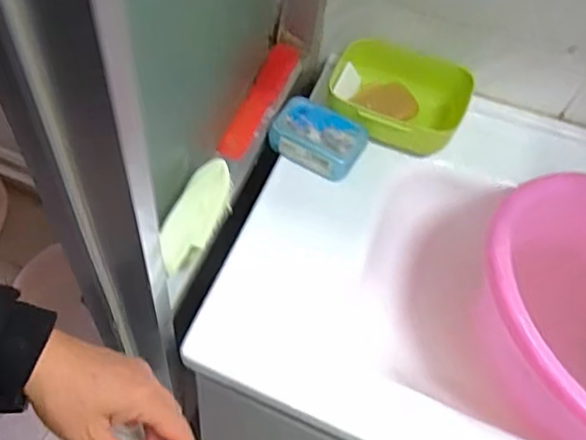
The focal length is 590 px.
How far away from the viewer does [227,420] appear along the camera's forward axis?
33.96 inches

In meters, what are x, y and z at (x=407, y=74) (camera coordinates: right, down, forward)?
(0.141, -0.187, 0.800)

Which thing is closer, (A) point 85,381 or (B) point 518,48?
(A) point 85,381

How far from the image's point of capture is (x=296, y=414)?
601 millimetres

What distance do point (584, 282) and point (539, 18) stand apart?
0.37m

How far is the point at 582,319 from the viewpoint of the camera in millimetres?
904

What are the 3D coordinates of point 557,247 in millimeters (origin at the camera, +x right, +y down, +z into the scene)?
(349, 37, 877)

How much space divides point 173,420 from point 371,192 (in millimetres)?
419

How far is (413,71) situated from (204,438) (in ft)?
1.96

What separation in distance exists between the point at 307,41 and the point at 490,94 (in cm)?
24.3

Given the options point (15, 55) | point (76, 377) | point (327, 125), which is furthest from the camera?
point (327, 125)

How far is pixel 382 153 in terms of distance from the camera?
76.8 centimetres

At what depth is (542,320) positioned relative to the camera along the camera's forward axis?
93.5 cm

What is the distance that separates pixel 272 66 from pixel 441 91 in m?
0.22

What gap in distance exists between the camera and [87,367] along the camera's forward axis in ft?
1.27

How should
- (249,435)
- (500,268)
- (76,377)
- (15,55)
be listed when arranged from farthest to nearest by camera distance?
(249,435)
(500,268)
(76,377)
(15,55)

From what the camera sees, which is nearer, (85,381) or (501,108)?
(85,381)

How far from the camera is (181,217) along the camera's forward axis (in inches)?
23.00

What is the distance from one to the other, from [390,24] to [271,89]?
0.558ft

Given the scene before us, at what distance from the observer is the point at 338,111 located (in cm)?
74.5

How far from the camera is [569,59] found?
29.17 inches

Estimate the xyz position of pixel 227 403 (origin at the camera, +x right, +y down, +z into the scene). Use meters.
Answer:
(-0.096, 0.263, 0.849)

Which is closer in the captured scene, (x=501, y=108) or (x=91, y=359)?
(x=91, y=359)
